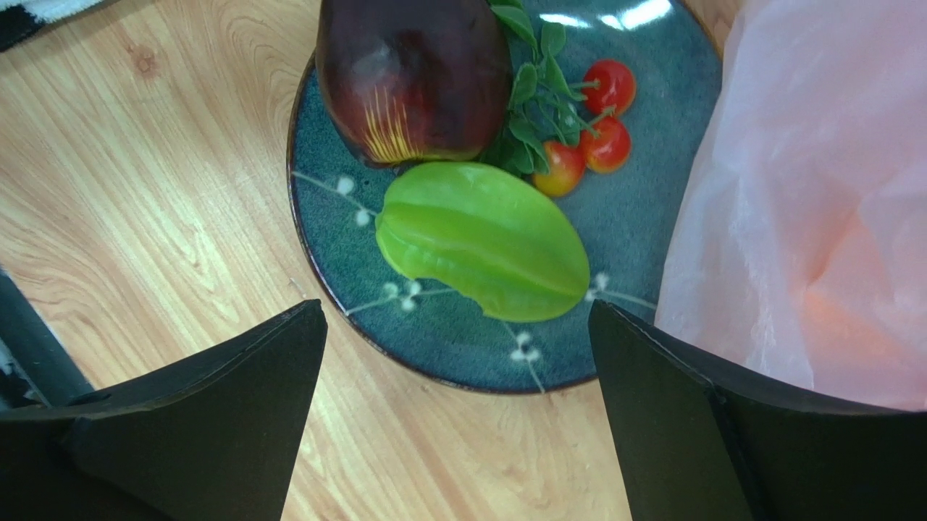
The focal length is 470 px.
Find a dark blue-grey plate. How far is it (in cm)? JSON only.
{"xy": [653, 228], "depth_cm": 23.6}
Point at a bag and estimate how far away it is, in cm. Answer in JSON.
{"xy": [816, 217], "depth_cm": 18.4}
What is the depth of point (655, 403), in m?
0.097
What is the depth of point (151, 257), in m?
0.235
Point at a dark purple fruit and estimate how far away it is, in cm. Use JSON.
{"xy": [413, 71], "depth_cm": 15.4}
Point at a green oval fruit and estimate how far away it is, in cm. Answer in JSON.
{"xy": [484, 239], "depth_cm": 19.0}
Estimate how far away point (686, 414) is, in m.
0.083
